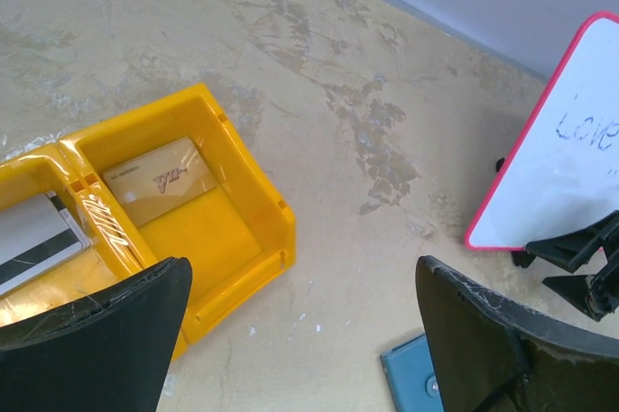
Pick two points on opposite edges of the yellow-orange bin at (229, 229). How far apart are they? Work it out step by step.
Real size ≈ 18.0 cm
Edges: (130, 110), (251, 294)
Apparent size = √((251 - 130)² + (294 - 110)²) = 220 px
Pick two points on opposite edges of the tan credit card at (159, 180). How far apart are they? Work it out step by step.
Real size ≈ 5.5 cm
Edges: (146, 153), (173, 207)
Apparent size = √((173 - 146)² + (207 - 153)²) = 60 px
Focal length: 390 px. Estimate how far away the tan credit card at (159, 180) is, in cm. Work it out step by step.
Distance from the camera = focal length · real size / apparent size = 390 · 5.5 / 60 = 35.8 cm
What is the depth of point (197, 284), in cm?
35.3
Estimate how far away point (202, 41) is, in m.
0.418
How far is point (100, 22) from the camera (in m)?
0.371
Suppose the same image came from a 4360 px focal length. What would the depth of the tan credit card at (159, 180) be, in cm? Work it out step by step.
Distance from the camera = focal length · real size / apparent size = 4360 · 5.5 / 60 = 399.7 cm
